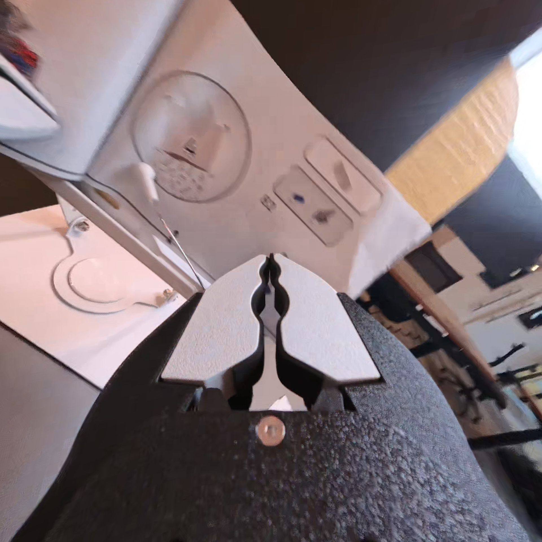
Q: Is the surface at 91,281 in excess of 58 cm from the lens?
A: no
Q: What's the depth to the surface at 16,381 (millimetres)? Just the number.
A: 185
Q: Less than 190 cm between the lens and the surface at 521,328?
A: no
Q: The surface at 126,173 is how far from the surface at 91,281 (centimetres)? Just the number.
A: 18.4
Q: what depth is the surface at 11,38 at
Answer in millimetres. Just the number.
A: 101
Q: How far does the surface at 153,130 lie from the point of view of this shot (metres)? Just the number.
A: 0.129
